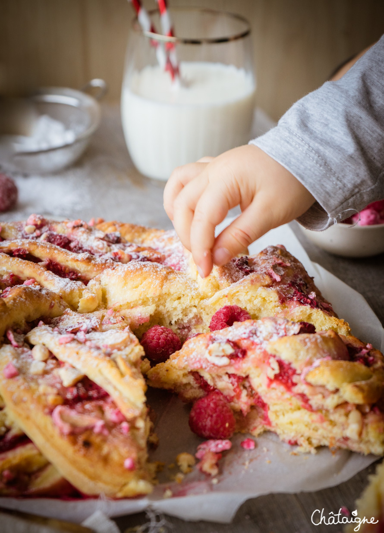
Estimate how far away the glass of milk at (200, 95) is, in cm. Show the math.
Edge pixels: (169, 9), (169, 175)
Actual size ≈ 11.4 cm
Size in the image = 175 − 9 = 166 px
Focal length ≈ 750 px
Depth = focal length × actual size ÷ size in the image = 750 × 11.4 ÷ 166 = 51.5 cm
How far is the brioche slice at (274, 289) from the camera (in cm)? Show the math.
Edge pixels: (201, 315), (348, 325)
Actual size ≈ 6.9 cm
Size in the image = √((348 − 201)² + (325 − 315)²) = 147 px
Depth = focal length × actual size ÷ size in the image = 750 × 6.9 ÷ 147 = 35.2 cm
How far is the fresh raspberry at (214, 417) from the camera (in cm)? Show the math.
Edge pixels: (215, 390), (215, 439)
Actual size ≈ 2.1 cm
Size in the image = 439 − 390 = 49 px
Depth = focal length × actual size ÷ size in the image = 750 × 2.1 ÷ 49 = 32.1 cm
